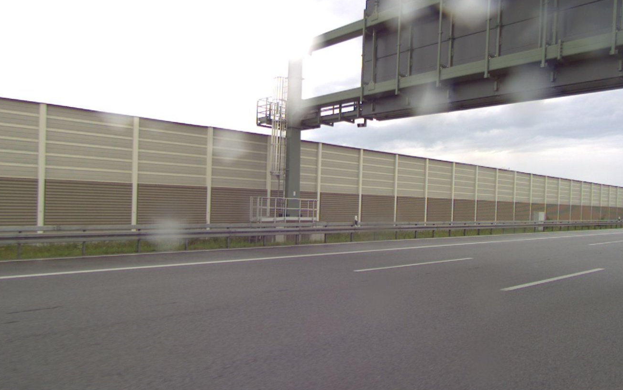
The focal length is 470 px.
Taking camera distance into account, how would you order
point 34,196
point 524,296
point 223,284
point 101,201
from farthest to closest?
point 101,201 → point 34,196 → point 223,284 → point 524,296

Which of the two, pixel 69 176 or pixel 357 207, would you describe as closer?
pixel 69 176

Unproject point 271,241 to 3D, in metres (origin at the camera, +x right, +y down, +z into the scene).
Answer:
(-1.92, 2.11, 22.15)

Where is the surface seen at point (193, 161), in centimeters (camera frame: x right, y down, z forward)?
(-602, -163, 2385)

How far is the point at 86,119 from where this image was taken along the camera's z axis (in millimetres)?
20202

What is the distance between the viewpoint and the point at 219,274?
1064 cm

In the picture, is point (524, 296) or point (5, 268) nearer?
point (524, 296)

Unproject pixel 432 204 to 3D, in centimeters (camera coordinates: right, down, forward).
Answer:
(960, 73, 3857)

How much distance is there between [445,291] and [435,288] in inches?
12.3

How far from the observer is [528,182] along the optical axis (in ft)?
168

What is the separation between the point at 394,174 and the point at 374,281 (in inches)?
1024

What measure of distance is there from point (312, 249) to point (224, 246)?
3785mm

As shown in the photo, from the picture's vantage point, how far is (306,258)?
14400mm

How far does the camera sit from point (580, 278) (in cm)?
1114

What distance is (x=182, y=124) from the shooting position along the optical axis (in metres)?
23.4

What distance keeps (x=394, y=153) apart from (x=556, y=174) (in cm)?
3014

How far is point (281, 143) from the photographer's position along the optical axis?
27.8 meters

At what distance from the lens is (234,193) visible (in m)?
25.4

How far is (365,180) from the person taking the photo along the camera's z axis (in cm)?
3316

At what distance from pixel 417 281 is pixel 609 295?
3.32 metres

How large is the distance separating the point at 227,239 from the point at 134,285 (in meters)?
14.2

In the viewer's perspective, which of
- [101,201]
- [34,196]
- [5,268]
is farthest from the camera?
[101,201]

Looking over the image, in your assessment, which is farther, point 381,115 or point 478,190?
point 478,190
